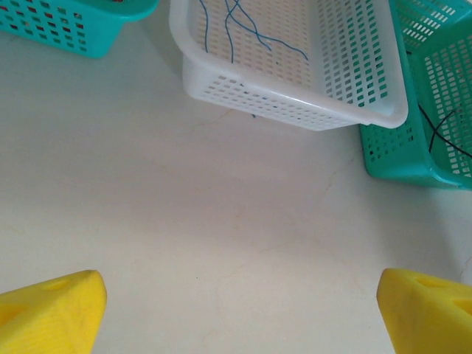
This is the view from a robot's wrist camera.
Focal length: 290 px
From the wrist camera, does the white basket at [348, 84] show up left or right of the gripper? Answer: Right
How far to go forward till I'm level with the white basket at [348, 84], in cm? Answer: Roughly 31.9 cm
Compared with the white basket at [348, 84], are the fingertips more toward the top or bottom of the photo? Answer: Bottom
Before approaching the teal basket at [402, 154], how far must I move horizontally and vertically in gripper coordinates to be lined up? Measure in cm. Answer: Right 19.5 cm, down 5.4 cm
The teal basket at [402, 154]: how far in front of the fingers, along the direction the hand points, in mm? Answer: Roughly 255 mm
